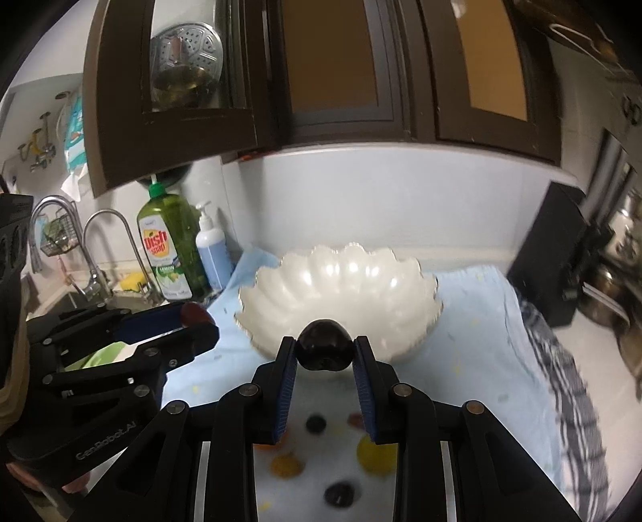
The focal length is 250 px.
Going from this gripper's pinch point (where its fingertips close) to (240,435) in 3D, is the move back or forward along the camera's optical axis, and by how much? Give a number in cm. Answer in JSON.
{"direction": "back", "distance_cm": 7.2}

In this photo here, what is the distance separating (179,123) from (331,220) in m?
0.311

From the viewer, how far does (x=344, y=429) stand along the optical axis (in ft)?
0.741

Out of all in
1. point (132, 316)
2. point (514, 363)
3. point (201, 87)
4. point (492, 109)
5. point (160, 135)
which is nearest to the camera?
point (132, 316)

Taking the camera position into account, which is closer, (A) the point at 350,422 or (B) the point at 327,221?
(A) the point at 350,422

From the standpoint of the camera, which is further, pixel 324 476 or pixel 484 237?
pixel 484 237

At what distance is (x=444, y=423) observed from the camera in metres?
0.064

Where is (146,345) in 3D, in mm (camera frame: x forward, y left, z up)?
(99, 92, -35)

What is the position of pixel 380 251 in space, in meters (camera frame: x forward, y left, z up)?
(0.435, -0.101, 0.044)

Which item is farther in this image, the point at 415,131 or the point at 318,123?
the point at 318,123

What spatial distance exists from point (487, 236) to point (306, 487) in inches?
20.21

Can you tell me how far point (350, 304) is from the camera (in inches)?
16.03

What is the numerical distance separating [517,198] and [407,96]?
0.307 m

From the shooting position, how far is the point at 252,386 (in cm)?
8.0

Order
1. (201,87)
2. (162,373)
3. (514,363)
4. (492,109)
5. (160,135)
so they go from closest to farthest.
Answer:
(162,373) → (160,135) → (514,363) → (201,87) → (492,109)

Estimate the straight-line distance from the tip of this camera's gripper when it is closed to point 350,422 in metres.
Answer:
0.160

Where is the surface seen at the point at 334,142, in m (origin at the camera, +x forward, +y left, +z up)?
(0.433, -0.018, 0.260)

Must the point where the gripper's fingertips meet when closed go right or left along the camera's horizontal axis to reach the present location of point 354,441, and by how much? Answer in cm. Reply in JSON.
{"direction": "right", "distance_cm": 3.0}

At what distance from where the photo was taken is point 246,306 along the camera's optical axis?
0.343m

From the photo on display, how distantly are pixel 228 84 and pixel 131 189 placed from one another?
1.235ft

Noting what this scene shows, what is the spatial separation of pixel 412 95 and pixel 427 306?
406 millimetres

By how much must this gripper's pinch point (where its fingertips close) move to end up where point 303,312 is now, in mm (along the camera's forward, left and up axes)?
(267, 35, -23)

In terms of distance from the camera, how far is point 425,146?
38.1 cm

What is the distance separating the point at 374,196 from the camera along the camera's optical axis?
0.419 meters

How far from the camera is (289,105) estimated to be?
47.4cm

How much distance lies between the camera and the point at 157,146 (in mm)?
204

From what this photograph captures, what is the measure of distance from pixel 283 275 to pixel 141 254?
471 mm
